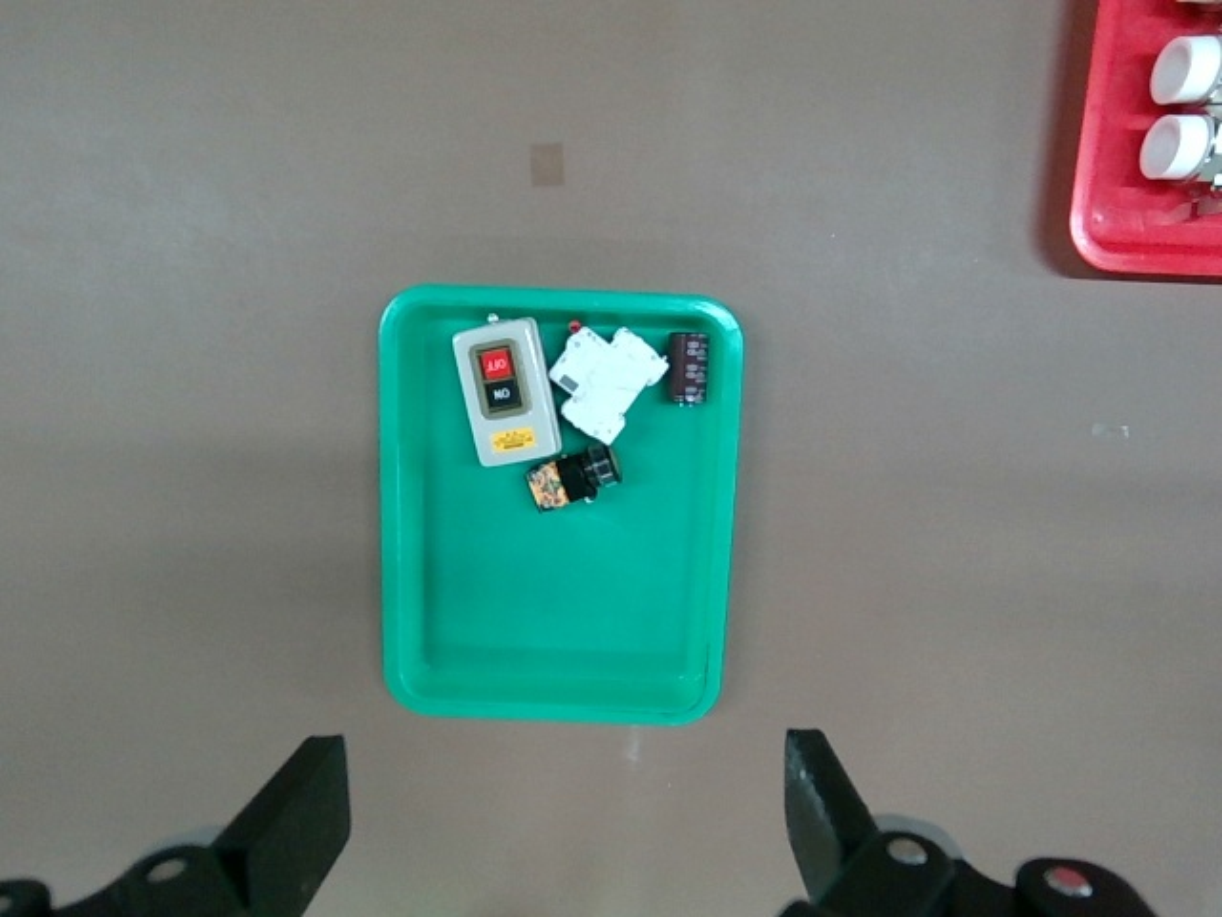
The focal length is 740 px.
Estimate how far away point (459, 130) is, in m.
0.529
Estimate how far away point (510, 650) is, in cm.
60.3
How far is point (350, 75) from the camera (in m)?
0.523
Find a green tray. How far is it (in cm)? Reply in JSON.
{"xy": [575, 612], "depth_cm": 59.6}
